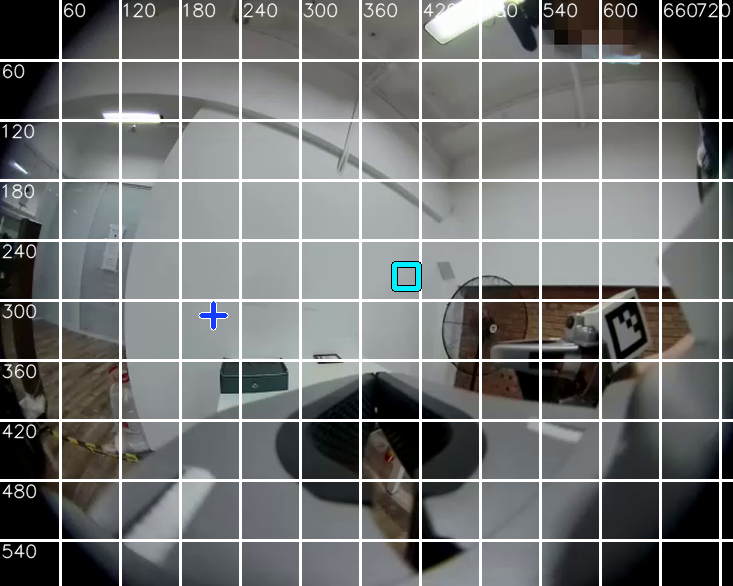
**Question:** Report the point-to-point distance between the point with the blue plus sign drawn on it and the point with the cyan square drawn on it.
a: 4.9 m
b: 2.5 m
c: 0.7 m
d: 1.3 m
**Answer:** d

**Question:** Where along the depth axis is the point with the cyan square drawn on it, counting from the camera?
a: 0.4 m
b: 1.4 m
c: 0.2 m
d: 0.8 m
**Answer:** b

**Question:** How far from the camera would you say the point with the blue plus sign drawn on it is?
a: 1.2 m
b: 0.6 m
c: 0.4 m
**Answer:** b

